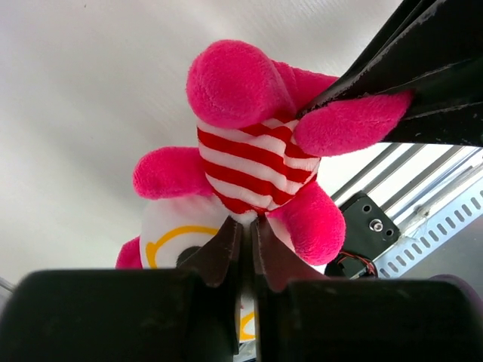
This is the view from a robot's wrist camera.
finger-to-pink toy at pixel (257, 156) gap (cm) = 4
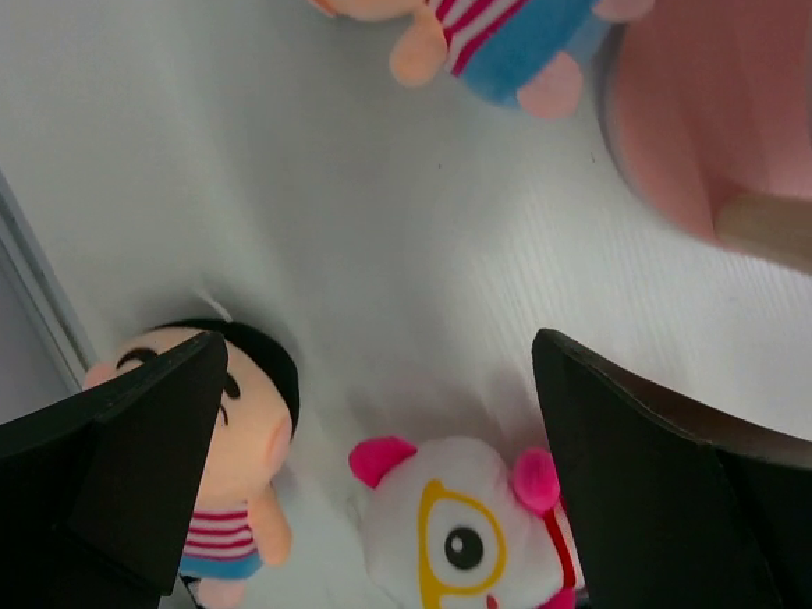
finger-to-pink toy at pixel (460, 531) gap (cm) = 18
